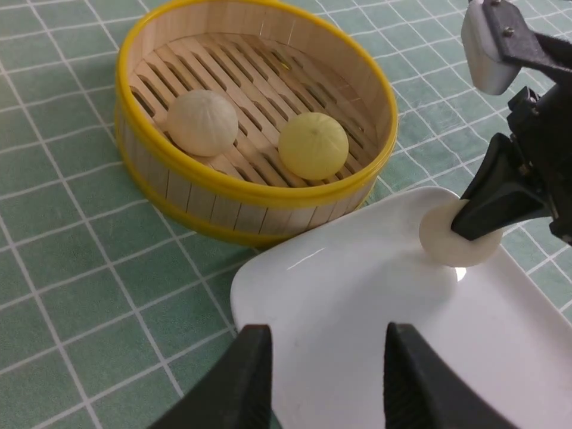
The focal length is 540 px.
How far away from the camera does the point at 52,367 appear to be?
32.7 cm

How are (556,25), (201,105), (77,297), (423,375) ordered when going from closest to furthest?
(423,375) → (77,297) → (201,105) → (556,25)

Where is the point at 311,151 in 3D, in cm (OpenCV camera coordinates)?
(2.0, -4.8, 40.8)

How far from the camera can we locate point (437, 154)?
52.5 centimetres

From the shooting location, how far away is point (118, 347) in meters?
0.342

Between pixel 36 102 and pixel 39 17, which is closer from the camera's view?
pixel 36 102

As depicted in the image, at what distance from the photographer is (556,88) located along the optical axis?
1.078 feet

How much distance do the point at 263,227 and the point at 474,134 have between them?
0.285m

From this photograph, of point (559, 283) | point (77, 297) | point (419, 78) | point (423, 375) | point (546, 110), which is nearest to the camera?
point (423, 375)

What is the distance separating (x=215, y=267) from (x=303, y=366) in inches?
3.74

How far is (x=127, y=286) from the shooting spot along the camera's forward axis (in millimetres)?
368

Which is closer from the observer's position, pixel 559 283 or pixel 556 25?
pixel 559 283

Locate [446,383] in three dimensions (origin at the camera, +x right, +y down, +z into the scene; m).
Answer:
(0.026, 0.028, 0.087)

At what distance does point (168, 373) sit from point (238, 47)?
30.4cm

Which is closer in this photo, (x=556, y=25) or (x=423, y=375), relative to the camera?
(x=423, y=375)

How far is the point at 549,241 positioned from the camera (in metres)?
0.492

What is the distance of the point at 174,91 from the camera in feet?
1.485

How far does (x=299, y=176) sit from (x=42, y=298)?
200mm

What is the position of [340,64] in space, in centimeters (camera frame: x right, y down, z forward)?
(5.1, -13.9, 50.1)

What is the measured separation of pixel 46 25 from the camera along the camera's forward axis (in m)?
0.493

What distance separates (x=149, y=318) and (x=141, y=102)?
0.179 metres

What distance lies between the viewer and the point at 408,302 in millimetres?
410

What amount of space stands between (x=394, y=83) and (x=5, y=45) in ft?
1.207
